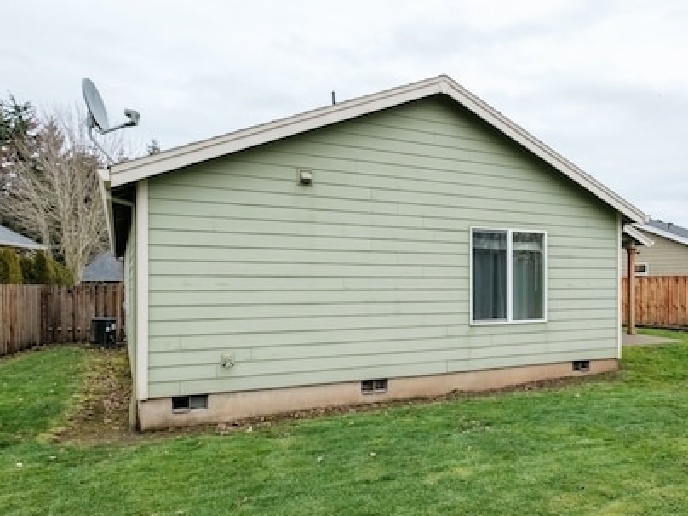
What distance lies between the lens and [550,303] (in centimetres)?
871

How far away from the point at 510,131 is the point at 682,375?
482 centimetres

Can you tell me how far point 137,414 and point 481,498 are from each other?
13.7 feet

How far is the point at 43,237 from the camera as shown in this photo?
29.5m

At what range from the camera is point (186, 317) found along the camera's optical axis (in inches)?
270

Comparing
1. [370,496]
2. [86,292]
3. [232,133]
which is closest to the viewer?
[370,496]

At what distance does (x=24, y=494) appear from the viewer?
485 cm

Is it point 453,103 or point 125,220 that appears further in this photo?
point 125,220

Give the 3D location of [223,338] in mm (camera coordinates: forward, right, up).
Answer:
(6993, -1352, -928)

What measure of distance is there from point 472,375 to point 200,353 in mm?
3719

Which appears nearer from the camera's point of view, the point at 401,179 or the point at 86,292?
the point at 401,179

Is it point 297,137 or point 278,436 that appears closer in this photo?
point 278,436

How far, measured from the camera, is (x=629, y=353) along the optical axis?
10.8 metres

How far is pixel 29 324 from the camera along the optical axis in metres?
15.0

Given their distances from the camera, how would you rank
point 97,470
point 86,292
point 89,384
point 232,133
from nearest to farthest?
1. point 97,470
2. point 232,133
3. point 89,384
4. point 86,292

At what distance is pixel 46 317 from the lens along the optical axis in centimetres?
1586

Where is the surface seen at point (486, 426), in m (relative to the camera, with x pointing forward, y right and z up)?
(6.21, 1.55, -1.84)

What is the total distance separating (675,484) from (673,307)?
1368 cm

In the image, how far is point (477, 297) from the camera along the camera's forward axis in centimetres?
826

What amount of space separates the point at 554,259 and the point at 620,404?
2.63 meters

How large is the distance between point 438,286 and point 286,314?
2.13 m

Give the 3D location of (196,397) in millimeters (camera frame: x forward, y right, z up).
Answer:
(6924, -1649, -1597)

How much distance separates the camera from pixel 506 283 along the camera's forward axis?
8.43m
